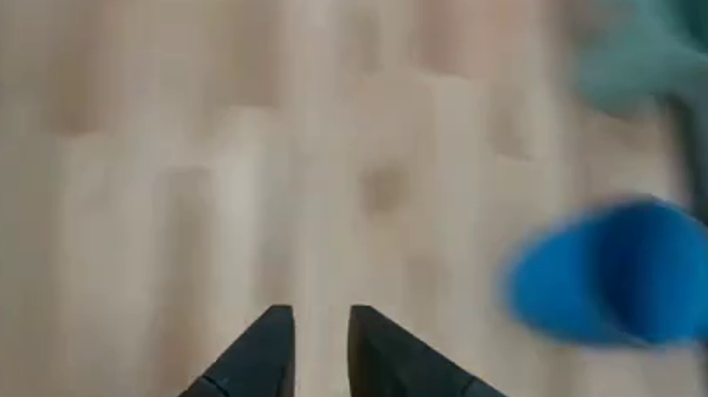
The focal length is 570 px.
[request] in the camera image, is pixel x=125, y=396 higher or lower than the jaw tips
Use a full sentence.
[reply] Pixel x=125, y=396 is lower in the camera image.
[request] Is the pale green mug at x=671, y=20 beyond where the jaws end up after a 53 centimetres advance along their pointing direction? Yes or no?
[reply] no
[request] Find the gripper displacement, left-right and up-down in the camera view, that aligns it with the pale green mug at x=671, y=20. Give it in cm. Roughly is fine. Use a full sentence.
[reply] The end effector points straight at the pale green mug at x=671, y=20 after shifting 24 centimetres to the right and 6 centimetres up.
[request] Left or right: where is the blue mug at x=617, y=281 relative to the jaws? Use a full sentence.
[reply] Horizontally, the blue mug at x=617, y=281 is offset from the gripper to the right.
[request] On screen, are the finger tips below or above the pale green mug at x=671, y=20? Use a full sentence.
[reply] In the picture, the finger tips are below the pale green mug at x=671, y=20.
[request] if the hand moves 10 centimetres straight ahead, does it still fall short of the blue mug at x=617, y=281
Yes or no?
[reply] yes
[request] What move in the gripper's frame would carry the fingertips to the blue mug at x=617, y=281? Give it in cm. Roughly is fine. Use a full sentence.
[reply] The TCP reaches the blue mug at x=617, y=281 after a tool-frame translation of 22 centimetres to the right, 11 centimetres down and 26 centimetres forward.
